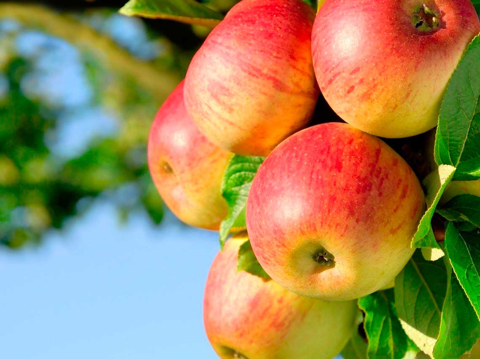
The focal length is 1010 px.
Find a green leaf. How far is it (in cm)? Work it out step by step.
Pixel: (421, 300)
Edge pixels: (418, 251), (421, 349)
Apparent size = √((421 - 418)² + (349 - 251)²) = 98 px
Actual size ≈ 4.5 cm
Depth = focal length × actual size / apparent size = 1010 × 4.5 / 98 = 46.4 cm
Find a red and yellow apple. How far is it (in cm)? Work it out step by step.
Pixel: (333, 212)
Edge pixels: (283, 286), (383, 143)
Apparent size = √((383 - 283)² + (286 - 143)²) = 174 px
Actual size ≈ 7.0 cm
Depth = focal length × actual size / apparent size = 1010 × 7.0 / 174 = 40.6 cm
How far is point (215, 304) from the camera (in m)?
0.51
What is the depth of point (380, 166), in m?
0.41
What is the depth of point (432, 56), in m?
0.39
